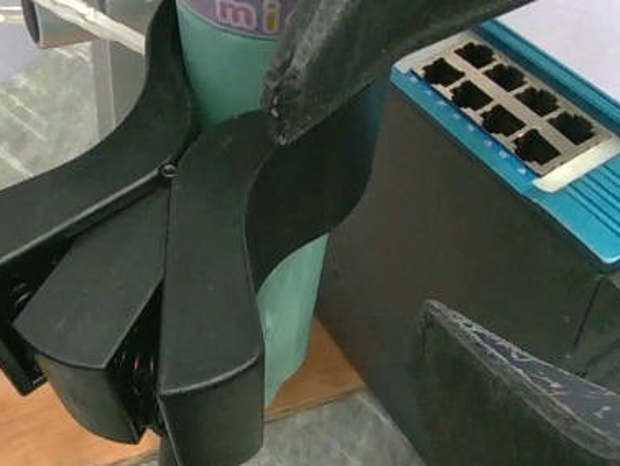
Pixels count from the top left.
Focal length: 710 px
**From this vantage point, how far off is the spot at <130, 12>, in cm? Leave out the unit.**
31.8

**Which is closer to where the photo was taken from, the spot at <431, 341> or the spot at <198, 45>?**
spot at <198, 45>

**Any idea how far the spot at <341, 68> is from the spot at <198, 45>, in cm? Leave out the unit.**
3.5

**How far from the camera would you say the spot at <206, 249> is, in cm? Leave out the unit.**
9.8

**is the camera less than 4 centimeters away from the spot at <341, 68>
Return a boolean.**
false

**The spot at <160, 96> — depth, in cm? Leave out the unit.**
11.5

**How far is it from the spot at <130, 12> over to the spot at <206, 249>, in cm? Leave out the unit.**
25.2

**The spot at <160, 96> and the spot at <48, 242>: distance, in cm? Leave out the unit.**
3.1

